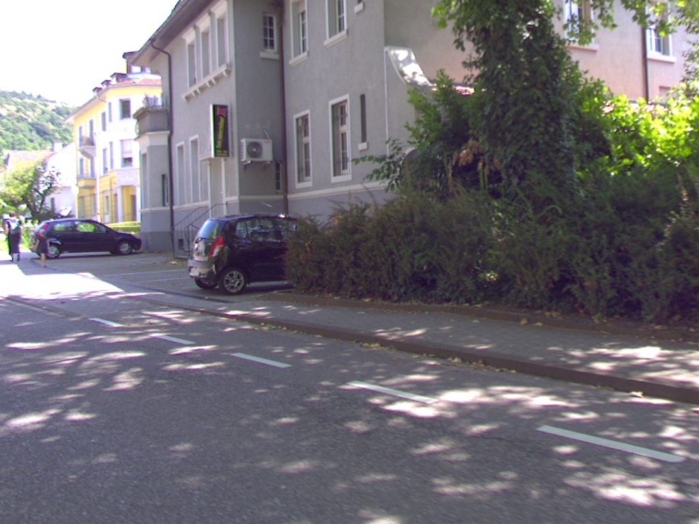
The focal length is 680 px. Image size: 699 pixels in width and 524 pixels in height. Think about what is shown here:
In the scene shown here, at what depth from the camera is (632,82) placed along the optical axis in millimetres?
19692

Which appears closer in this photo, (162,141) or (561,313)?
(561,313)

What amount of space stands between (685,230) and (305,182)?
14.8m

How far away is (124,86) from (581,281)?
167 feet

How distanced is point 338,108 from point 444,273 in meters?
9.17

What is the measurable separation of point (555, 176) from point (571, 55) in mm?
1577

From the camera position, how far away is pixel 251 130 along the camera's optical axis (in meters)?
21.2

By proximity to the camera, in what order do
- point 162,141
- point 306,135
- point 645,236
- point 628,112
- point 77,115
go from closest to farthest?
1. point 645,236
2. point 628,112
3. point 306,135
4. point 162,141
5. point 77,115

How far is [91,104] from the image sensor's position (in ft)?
192

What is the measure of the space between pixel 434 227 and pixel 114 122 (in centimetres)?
4910

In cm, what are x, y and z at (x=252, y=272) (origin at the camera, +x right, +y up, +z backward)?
(-182, -18, -1374)

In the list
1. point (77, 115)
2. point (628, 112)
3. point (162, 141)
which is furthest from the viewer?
point (77, 115)

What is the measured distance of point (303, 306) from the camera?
11.0 meters

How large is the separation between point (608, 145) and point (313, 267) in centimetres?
571

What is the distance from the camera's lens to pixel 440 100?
42.4 feet

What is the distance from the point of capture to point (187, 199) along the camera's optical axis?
1028 inches

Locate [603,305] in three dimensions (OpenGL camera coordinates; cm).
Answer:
(288, -49, -751)

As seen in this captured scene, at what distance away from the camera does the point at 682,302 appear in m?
7.25

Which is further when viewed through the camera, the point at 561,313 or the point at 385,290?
the point at 385,290

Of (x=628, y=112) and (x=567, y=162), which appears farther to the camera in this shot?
(x=628, y=112)

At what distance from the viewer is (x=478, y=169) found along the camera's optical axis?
12.6m

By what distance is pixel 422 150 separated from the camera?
13387mm

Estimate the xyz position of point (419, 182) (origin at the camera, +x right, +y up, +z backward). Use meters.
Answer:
(1.32, 1.45, -12.72)
